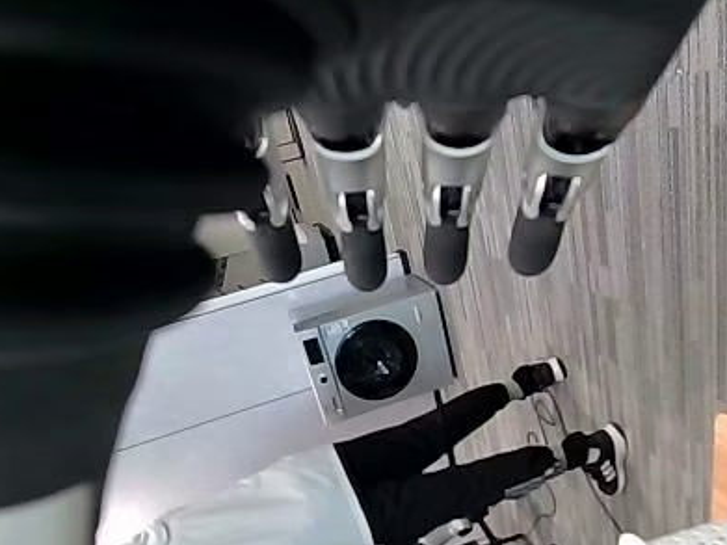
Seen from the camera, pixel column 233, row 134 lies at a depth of 6.9 cm.
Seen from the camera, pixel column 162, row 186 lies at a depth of 6.4 cm.
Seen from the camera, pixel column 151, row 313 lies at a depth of 6.8 cm.
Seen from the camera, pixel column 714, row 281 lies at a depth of 90.4 cm.
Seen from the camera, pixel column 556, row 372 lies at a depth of 142.2 cm.
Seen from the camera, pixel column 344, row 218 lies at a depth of 16.9 cm.
